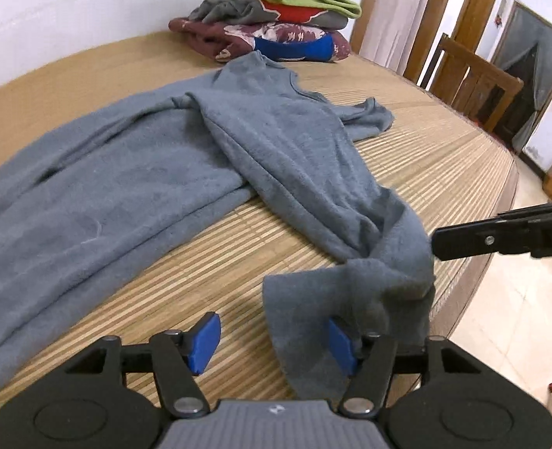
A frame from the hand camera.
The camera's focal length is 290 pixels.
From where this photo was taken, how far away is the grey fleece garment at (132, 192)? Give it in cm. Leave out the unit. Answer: 21.9
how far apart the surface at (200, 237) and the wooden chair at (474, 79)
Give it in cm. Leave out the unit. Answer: 135.8
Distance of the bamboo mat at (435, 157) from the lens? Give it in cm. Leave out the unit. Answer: 39.3
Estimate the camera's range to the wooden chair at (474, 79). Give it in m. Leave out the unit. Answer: 0.950
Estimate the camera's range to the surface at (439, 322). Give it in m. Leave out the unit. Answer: 0.212
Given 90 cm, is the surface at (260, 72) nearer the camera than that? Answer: yes
